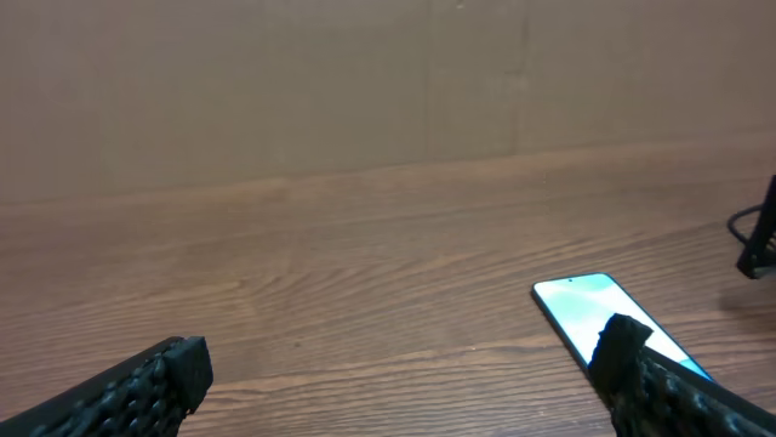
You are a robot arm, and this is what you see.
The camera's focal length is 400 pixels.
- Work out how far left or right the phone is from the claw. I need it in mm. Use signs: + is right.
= 163
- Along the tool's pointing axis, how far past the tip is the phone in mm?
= 200
